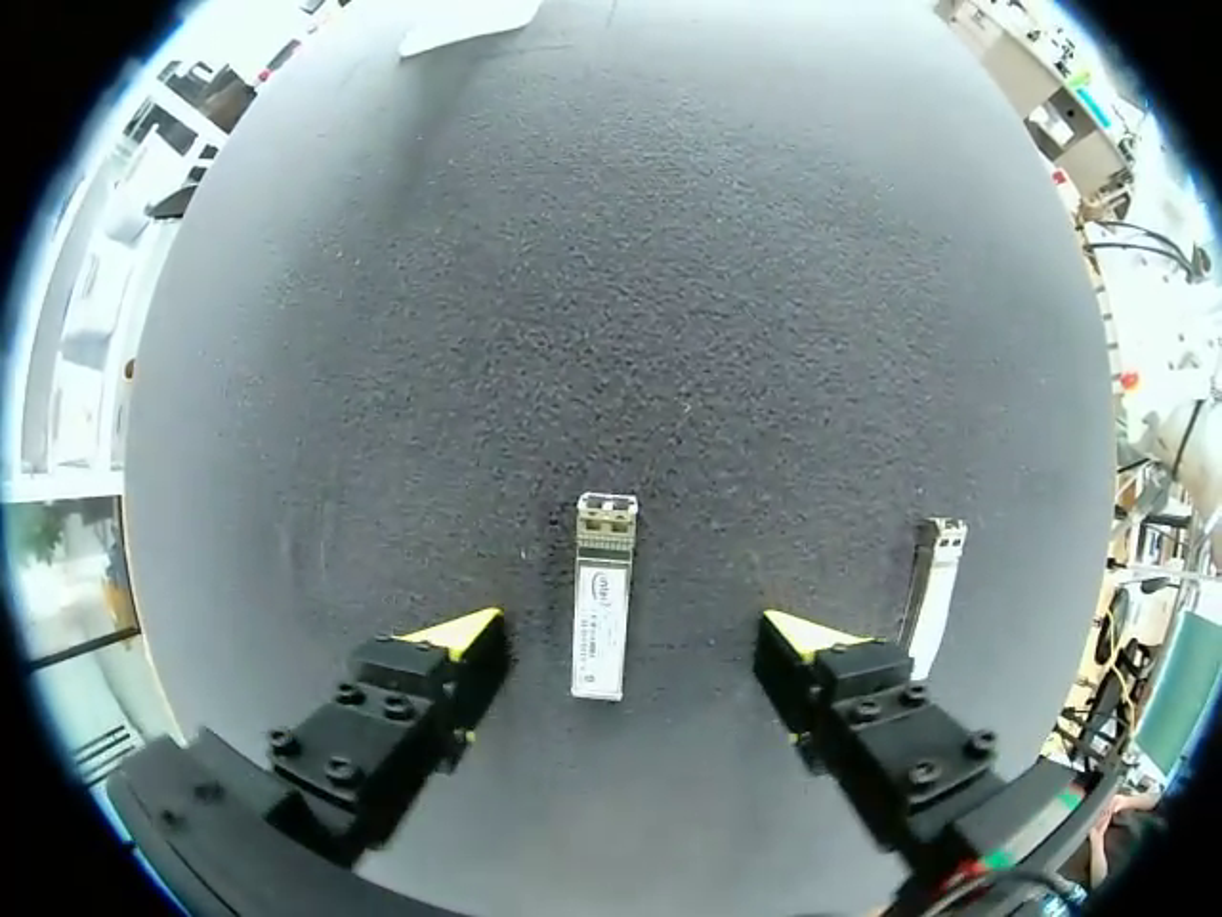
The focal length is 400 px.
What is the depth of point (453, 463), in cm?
10.1
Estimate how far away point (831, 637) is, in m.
0.083
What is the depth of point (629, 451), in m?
0.100
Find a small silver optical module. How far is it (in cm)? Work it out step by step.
Pixel: (602, 598)
Edges: (573, 594), (628, 599)
Size in pixels = √((628 - 573)² + (599 - 594)²) = 55 px
Real size ≈ 1.4 cm
Distance from the camera = focal length × real size / size in pixels = 400 × 1.4 / 55 = 10.2 cm
